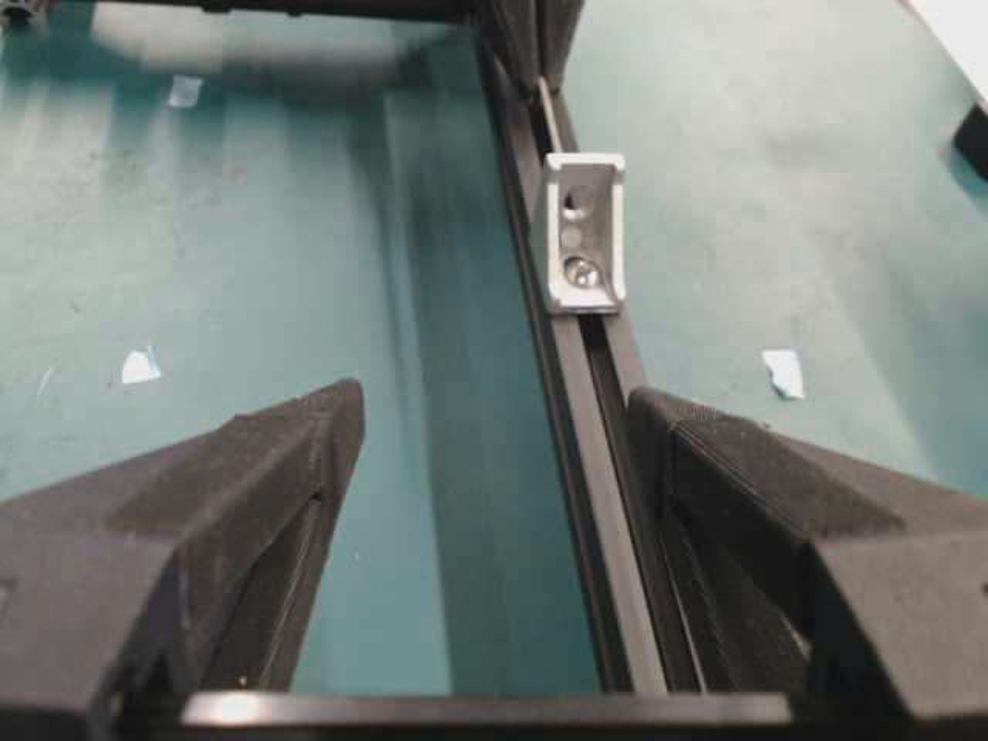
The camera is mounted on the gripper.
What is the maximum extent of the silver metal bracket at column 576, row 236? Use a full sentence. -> The maximum extent of the silver metal bracket at column 576, row 236 is roughly 3.8 cm.
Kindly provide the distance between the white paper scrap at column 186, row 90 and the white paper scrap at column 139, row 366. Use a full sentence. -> The straight-line distance between the white paper scrap at column 186, row 90 and the white paper scrap at column 139, row 366 is 12.7 cm.
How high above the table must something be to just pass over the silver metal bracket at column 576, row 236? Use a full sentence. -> Measured up from the table, the highest point of the silver metal bracket at column 576, row 236 is at 6.4 cm.
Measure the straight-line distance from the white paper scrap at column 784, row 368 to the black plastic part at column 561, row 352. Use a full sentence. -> The distance from the white paper scrap at column 784, row 368 to the black plastic part at column 561, row 352 is 9.1 cm.
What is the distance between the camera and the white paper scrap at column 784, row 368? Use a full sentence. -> The camera sees the white paper scrap at column 784, row 368 at a depth of 29.0 cm.
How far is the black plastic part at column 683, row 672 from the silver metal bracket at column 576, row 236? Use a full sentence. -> The real-world distance between the black plastic part at column 683, row 672 and the silver metal bracket at column 576, row 236 is approximately 11.2 cm.
